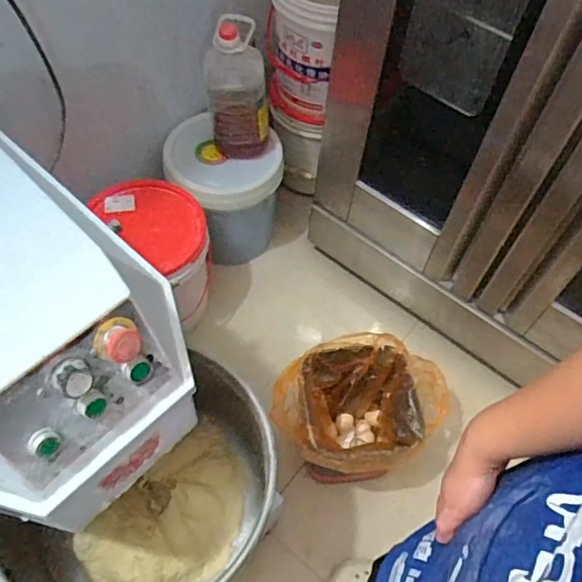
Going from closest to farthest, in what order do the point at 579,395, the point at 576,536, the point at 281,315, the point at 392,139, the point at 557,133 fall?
the point at 576,536, the point at 579,395, the point at 557,133, the point at 392,139, the point at 281,315

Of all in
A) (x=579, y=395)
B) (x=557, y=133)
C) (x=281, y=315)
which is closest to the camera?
(x=579, y=395)

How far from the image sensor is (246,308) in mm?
1583

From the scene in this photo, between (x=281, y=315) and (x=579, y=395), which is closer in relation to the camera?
(x=579, y=395)

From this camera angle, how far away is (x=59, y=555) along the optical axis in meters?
0.952

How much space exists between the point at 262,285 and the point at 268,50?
25.29 inches

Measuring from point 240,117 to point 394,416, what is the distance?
2.599 feet

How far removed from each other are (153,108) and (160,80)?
0.073 m

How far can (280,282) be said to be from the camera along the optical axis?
1.614m

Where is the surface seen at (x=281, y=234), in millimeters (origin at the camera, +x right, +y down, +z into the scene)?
(-30, -169, 1647)

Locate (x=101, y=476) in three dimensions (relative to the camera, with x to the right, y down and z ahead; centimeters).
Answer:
(-23.0, 22.5, 66.3)

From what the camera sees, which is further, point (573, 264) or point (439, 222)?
point (439, 222)

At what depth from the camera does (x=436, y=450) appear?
4.410 ft

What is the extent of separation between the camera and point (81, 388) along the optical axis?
562 millimetres

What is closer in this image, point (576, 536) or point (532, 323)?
point (576, 536)

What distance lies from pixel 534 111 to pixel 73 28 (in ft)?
3.142

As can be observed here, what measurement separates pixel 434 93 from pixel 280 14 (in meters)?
0.485

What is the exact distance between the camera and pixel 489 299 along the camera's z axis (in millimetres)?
1285

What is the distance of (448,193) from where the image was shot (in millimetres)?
1227

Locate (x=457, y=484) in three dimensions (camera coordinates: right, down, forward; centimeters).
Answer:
(16.2, 18.9, 53.3)

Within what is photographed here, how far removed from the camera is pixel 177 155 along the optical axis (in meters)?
1.390

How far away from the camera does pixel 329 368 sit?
1.238 metres

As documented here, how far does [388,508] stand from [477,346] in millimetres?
469
